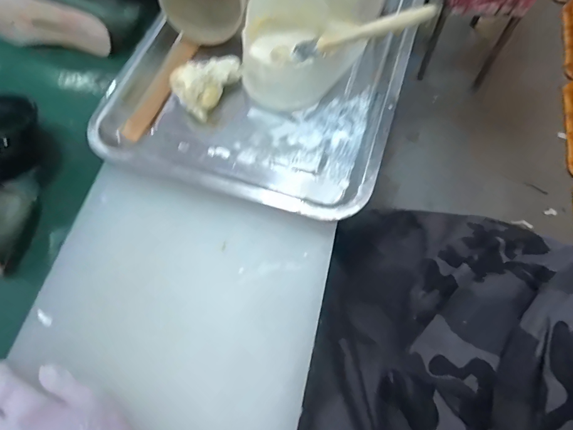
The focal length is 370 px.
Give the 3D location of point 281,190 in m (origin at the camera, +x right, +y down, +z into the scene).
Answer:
(-0.005, -0.024, 0.368)

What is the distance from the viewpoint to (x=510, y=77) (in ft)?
5.087

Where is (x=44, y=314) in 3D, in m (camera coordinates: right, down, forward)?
(-0.208, 0.086, 0.321)

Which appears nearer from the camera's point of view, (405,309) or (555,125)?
(405,309)

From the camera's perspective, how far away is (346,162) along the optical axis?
37.7 cm

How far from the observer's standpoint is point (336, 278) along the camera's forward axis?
1.554ft

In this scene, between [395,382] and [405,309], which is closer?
[395,382]

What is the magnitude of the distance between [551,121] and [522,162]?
1.715ft

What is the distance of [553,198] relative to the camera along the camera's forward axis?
1.202m

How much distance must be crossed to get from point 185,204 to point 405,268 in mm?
261

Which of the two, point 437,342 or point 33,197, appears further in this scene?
point 33,197

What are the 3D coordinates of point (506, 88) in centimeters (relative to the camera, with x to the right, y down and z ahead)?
(93.1, -53.5, 158.9)

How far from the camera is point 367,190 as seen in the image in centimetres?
34.0

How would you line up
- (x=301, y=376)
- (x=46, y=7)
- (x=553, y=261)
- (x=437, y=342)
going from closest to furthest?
(x=301, y=376) < (x=437, y=342) < (x=553, y=261) < (x=46, y=7)

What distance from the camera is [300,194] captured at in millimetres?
368

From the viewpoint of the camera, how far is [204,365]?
30.5 cm

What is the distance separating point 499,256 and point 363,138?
0.208 m

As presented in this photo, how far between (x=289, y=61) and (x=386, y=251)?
0.253 metres

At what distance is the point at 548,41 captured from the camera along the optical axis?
1.384 meters

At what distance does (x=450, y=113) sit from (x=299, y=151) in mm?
1124

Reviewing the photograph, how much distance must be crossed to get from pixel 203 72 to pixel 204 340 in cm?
26.3

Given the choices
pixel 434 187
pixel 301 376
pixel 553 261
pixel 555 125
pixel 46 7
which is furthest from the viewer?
pixel 555 125

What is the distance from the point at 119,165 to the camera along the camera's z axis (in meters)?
0.367
